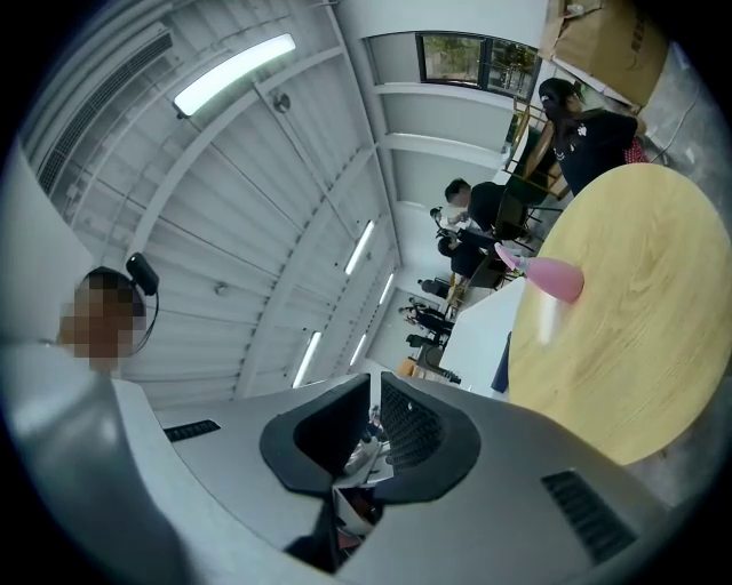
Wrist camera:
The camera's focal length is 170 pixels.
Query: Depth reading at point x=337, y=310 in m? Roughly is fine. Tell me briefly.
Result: Depth: 3.6 metres.
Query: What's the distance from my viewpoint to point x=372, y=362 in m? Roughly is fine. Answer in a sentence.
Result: I'd say 3.9 metres.
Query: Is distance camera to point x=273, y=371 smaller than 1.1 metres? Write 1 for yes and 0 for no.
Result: 0
